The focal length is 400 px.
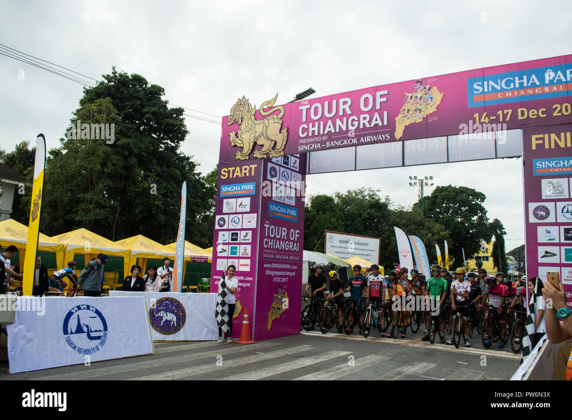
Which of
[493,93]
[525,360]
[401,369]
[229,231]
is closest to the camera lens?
[525,360]

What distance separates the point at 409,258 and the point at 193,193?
17676mm

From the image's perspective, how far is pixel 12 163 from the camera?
42.3 m

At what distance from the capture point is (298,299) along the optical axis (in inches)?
453

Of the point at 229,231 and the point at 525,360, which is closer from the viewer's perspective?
the point at 525,360

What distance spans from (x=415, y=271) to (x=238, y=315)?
306 inches

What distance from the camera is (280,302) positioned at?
10.8 m

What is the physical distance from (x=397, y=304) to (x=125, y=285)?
7.35 m

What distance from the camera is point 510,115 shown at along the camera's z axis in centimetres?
828

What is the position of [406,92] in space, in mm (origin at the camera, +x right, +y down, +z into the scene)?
(2807, -2735, 9344)

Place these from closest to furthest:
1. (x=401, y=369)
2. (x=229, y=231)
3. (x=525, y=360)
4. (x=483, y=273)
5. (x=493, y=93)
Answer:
(x=525, y=360) < (x=401, y=369) < (x=493, y=93) < (x=229, y=231) < (x=483, y=273)

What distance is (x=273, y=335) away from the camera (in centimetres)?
1044

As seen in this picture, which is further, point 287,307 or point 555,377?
point 287,307

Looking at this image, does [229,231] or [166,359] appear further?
[229,231]

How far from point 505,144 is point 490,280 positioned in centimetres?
360

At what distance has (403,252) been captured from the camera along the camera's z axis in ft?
63.6

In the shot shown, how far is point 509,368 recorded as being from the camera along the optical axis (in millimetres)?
7359

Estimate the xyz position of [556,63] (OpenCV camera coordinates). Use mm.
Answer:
(5392, -2922, 7977)

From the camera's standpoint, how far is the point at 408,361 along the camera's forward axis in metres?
7.78

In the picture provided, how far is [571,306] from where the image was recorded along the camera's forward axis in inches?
306

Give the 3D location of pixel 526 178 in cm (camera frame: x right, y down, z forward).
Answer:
(494, -64, 823)

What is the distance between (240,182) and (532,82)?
706 cm

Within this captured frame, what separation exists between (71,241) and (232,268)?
10139 mm
